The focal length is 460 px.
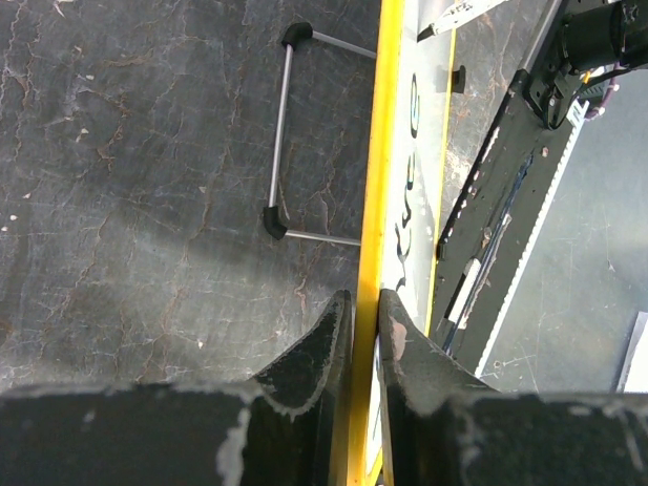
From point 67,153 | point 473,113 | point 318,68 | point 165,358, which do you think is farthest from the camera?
point 473,113

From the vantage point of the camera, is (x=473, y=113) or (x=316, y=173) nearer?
(x=316, y=173)

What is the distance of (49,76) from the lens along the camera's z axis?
10.56 inches

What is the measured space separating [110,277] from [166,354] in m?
0.062

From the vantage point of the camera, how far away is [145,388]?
0.036 meters

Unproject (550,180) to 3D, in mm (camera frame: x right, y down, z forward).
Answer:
(269, -75, 511)

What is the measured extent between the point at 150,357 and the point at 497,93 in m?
0.401

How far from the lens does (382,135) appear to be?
0.130m

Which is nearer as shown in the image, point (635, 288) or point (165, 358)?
point (165, 358)

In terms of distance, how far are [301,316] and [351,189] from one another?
11.0 centimetres

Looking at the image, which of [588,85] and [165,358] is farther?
[588,85]

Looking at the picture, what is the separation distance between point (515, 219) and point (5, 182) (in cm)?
44.0

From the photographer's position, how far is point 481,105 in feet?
1.462

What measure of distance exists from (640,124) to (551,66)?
0.808 feet

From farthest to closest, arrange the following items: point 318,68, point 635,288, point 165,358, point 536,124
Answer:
point 635,288
point 536,124
point 318,68
point 165,358

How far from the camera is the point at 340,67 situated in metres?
0.359

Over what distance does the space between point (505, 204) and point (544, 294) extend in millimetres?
135

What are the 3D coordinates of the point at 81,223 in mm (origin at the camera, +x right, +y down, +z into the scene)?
(-142, -12, 282)

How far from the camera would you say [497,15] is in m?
0.446

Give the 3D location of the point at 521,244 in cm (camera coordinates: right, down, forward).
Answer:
(22.3, 0.1, 49.1)

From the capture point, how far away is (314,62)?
1.140 feet

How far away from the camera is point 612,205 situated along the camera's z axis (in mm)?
591

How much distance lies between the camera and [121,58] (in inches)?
11.20
